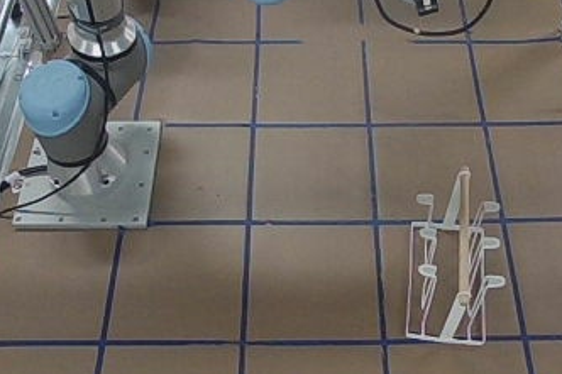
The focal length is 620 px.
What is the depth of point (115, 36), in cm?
104.9
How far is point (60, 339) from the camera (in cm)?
106.4
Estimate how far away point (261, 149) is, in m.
1.27
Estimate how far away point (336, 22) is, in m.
1.45
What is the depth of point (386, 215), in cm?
118.8
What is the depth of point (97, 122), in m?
1.08
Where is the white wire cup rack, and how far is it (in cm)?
(444, 285), 111.2 cm
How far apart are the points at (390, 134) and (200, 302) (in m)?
0.52
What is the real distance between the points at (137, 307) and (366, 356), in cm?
40.7
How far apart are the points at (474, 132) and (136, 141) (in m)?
0.69
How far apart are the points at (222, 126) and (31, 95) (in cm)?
38.9
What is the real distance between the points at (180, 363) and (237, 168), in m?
0.41
